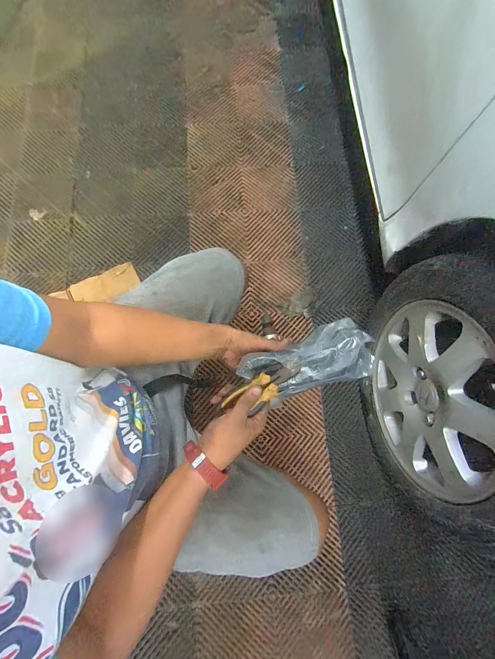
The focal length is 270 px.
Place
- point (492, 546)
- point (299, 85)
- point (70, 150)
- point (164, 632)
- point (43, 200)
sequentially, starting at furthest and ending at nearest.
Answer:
point (299, 85) → point (70, 150) → point (43, 200) → point (164, 632) → point (492, 546)

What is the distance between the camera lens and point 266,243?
3.354ft

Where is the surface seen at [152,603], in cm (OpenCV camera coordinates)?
(-10.9, 31.8, 28.8)

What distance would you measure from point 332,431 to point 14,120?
1610 millimetres

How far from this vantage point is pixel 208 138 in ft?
3.80

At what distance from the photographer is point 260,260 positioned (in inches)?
39.32

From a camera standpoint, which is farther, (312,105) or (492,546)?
(312,105)

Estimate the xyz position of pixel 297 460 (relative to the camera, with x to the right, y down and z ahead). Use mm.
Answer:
(151, 399, 776)

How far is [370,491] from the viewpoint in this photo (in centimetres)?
73.4

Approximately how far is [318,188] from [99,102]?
38.04 inches

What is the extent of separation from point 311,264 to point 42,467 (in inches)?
36.56

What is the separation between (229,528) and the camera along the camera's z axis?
0.41 metres

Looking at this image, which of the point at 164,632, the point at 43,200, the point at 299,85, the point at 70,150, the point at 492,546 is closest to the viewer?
the point at 492,546

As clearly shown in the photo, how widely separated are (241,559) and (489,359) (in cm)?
51.6

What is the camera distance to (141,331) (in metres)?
0.40

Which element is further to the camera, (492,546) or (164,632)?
(164,632)

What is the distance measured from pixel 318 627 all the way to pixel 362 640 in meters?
0.12

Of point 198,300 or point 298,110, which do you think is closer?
point 198,300

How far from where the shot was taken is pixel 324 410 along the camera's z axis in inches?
32.70

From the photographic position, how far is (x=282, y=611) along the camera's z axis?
64.0 cm

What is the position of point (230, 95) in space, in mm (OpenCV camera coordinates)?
(-63, -929, 1207)

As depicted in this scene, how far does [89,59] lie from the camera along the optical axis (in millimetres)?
1323

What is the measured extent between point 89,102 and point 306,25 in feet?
3.44
